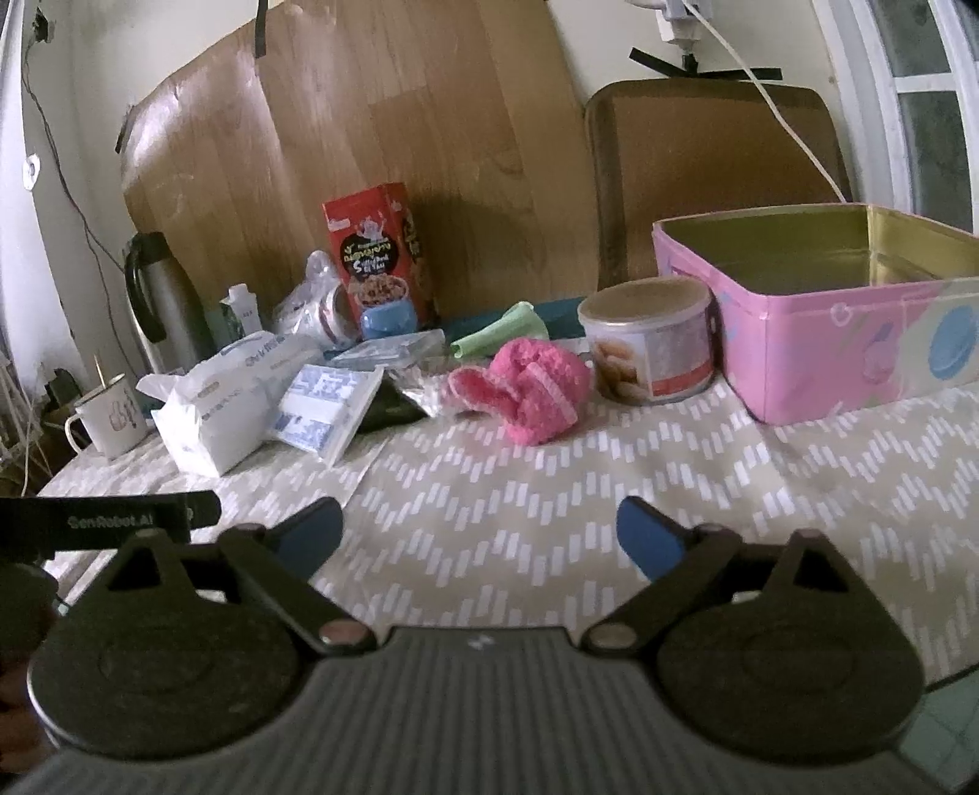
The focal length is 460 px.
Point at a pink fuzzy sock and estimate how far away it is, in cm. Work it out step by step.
Pixel: (526, 394)
Endpoints: (494, 357), (576, 423)
Size in pixels = sqrt((576 - 494)**2 + (423 - 357)**2) = 105 px
Actual size ~ 5.9 cm
Distance from the camera = focal length * actual size / size in pixels = 460 * 5.9 / 105 = 25.8 cm
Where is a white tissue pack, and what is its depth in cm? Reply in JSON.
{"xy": [227, 403], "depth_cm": 31.3}
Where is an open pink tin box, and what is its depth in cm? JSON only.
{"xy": [845, 312], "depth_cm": 18.9}
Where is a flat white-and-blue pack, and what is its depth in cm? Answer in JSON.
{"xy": [323, 411], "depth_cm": 30.7}
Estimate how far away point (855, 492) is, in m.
0.147
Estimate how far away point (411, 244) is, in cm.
52.2
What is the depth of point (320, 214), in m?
0.585
